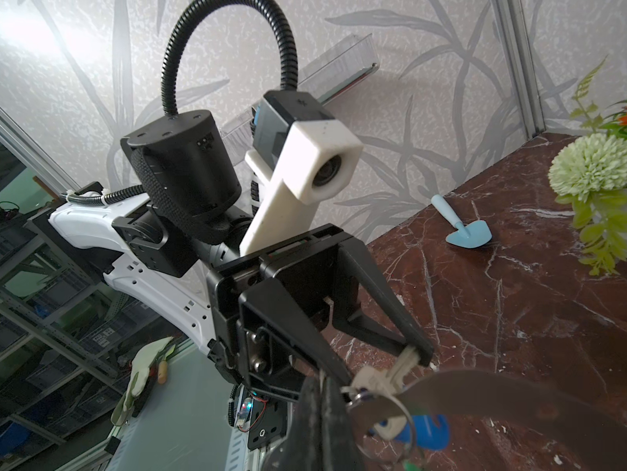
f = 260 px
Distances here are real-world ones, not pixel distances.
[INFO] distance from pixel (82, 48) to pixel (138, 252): 57 centimetres
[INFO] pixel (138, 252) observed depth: 24 centimetres
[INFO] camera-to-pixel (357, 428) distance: 11 centimetres
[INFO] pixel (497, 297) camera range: 38 centimetres
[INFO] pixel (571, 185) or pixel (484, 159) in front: Pixel (571, 185)
